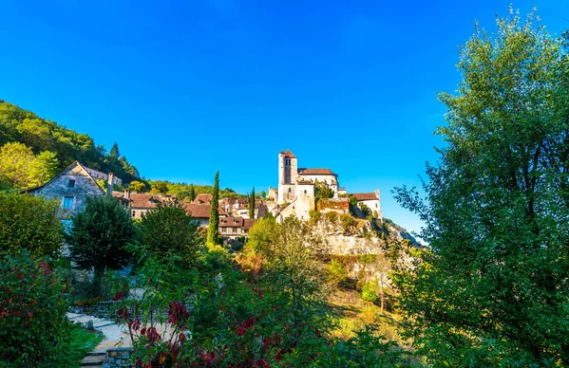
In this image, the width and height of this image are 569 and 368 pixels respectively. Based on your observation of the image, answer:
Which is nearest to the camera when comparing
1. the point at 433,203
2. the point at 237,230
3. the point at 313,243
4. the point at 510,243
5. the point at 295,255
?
the point at 510,243

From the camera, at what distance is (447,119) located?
11.2m

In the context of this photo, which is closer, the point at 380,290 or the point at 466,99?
the point at 466,99

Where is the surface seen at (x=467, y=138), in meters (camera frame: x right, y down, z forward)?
(6.16, -1.54, 9.78)

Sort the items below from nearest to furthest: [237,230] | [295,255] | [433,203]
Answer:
[433,203] < [295,255] < [237,230]

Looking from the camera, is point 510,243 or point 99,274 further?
point 99,274

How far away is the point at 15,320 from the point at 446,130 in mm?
13107

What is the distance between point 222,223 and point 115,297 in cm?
5602

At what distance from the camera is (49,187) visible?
27295 mm

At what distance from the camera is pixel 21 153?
46098 mm

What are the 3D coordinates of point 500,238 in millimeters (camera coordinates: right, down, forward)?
(4630, 1177, 6245)

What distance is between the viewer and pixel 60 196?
2731cm

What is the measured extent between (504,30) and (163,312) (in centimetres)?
1320

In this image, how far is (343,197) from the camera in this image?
67.0 metres

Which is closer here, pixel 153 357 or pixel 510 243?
pixel 153 357

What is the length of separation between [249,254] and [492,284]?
37.3 m

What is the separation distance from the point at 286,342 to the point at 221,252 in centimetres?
3366

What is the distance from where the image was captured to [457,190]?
7935mm

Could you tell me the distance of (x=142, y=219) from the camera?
22.3 m

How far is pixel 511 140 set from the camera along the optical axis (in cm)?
722

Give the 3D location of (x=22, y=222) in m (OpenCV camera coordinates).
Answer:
(-16.64, 2.45, 18.49)

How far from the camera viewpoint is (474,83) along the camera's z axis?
966 cm

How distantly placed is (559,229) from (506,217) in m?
0.91
